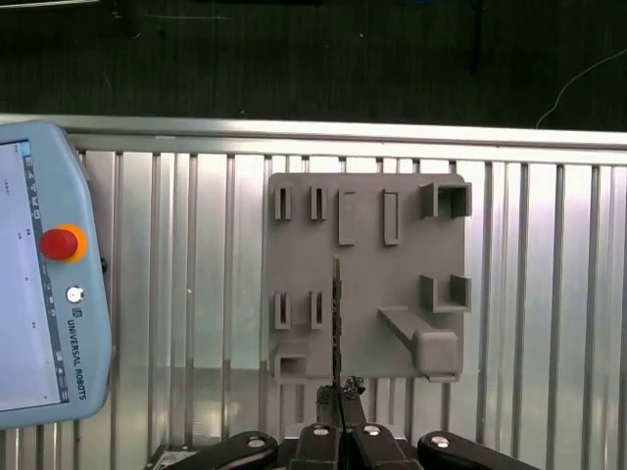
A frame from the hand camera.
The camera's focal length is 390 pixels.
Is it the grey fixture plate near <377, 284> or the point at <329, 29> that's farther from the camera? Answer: The point at <329, 29> is deeper.
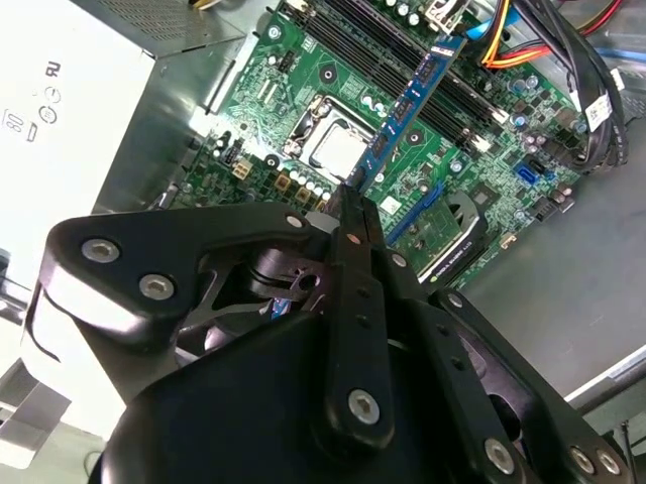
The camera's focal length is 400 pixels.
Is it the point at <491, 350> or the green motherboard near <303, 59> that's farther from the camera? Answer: The green motherboard near <303, 59> is deeper.
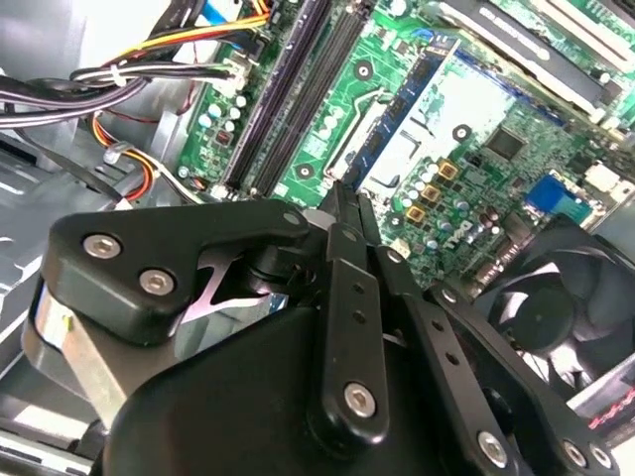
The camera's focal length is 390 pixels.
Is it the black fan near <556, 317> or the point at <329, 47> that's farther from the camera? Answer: The point at <329, 47> is deeper.
